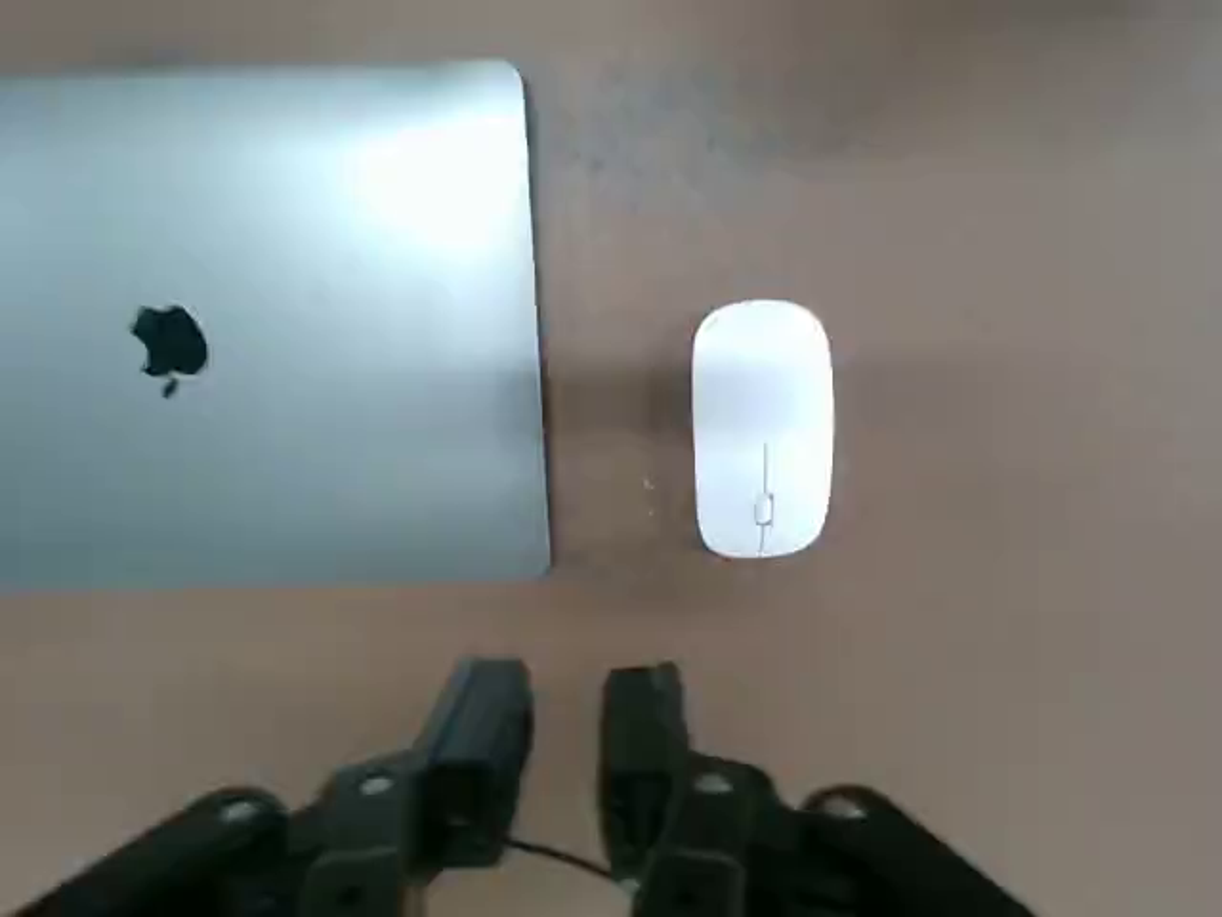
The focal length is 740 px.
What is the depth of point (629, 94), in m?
0.290
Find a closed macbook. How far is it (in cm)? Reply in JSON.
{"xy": [268, 318], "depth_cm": 30.2}
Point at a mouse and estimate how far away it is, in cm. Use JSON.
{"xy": [760, 428], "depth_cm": 31.3}
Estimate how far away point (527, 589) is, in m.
0.342
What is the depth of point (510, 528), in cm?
32.7
